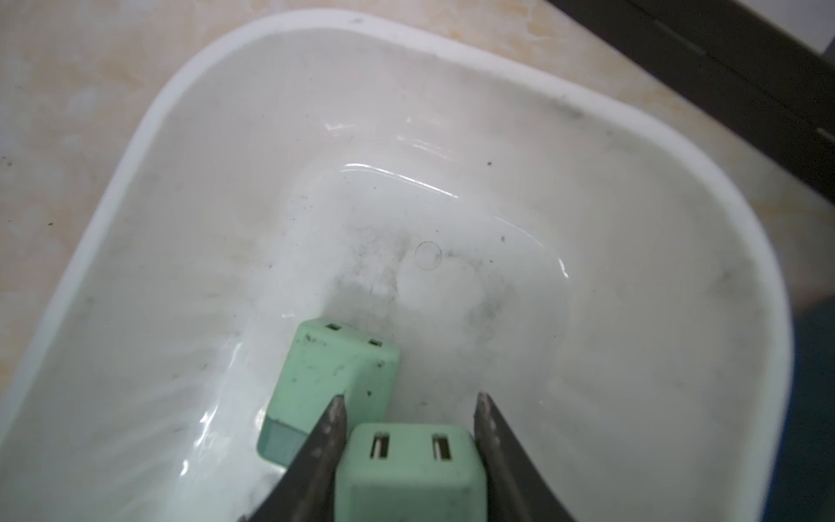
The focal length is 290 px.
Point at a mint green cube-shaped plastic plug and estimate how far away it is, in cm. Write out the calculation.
Location: (410, 470)
Edge pixels: (335, 472), (485, 472)
Span in the image = 485 − 335 = 150 px
True span ≈ 3.7 cm
Depth = focal length × true span ÷ span in the image = 290 × 3.7 ÷ 150 = 7.2 cm
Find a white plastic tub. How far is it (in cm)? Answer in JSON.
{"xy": [358, 172], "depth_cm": 13.4}
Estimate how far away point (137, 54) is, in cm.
15.5
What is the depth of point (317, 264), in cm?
13.2
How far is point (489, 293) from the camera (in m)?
0.131
